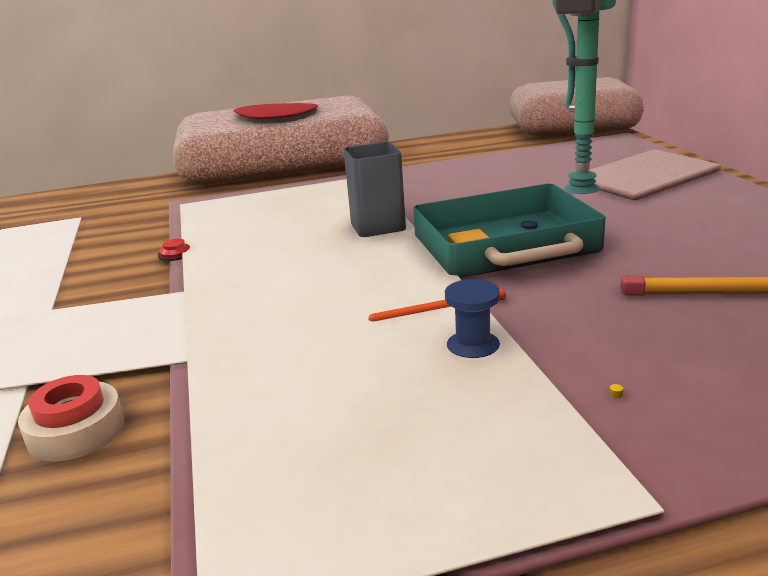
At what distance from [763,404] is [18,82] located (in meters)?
1.948

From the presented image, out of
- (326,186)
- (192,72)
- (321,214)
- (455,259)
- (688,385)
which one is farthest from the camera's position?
(192,72)

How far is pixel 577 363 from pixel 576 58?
29.5 cm

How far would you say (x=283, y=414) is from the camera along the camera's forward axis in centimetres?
67.9

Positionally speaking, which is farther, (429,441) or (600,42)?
(600,42)

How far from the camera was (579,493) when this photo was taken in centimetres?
55.8

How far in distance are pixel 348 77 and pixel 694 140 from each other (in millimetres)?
1032

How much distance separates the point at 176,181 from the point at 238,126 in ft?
0.565

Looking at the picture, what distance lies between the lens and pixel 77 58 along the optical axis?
194.4 cm

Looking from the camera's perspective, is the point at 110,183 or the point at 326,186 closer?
the point at 326,186

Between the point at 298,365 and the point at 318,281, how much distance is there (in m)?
0.200

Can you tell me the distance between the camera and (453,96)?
2.263 m

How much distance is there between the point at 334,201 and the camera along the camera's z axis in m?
1.208

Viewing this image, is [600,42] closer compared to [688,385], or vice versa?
[688,385]

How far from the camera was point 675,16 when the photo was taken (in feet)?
6.886

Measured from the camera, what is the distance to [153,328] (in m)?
0.860

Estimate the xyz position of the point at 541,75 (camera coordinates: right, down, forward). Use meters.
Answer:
(0.503, -0.678, 2.311)

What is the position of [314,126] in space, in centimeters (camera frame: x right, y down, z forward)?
(-13.1, -30.5, 136.9)

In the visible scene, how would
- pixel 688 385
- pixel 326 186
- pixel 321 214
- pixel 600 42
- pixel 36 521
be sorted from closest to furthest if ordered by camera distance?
pixel 36 521 → pixel 688 385 → pixel 321 214 → pixel 326 186 → pixel 600 42

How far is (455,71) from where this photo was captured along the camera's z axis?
87.85 inches

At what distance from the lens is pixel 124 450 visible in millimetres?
672

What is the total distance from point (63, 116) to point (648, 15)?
1746mm

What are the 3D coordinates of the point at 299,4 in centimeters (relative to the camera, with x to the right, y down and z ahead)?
(-23.7, -79.6, 203.4)
